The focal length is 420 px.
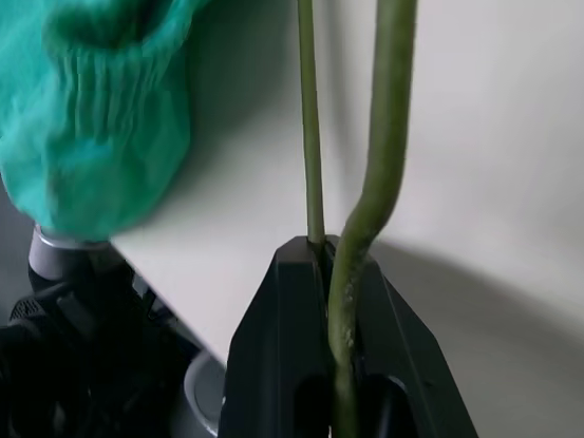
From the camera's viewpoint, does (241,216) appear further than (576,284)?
Yes

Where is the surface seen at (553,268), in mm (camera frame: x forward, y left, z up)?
(84, -52, -10)

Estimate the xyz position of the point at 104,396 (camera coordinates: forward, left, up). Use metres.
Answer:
(0.290, 0.133, -0.126)

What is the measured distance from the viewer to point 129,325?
1.056ft

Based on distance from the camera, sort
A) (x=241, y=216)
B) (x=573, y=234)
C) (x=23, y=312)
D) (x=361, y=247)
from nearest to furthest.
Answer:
1. (x=361, y=247)
2. (x=573, y=234)
3. (x=241, y=216)
4. (x=23, y=312)

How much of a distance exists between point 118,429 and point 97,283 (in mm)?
114

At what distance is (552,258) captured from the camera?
0.084 metres

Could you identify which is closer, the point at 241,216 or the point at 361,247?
the point at 361,247

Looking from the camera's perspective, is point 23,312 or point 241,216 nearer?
point 241,216

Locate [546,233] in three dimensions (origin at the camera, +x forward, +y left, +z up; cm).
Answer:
(8.4, -5.0, -0.3)

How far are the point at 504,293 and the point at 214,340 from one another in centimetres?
8.8

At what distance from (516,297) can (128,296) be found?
31.2 centimetres

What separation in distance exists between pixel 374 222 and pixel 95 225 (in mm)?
118

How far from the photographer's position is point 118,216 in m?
0.143

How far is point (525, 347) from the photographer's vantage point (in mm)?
87

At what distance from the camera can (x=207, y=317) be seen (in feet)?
0.453

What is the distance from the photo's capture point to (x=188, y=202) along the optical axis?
0.138 m

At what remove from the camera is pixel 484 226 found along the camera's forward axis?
0.090 meters

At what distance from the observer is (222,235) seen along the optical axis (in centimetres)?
13.1

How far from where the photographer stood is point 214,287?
0.135 meters

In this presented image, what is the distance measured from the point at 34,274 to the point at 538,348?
0.396 meters

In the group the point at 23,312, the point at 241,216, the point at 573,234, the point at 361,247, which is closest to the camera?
the point at 361,247

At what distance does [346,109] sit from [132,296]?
0.295 m
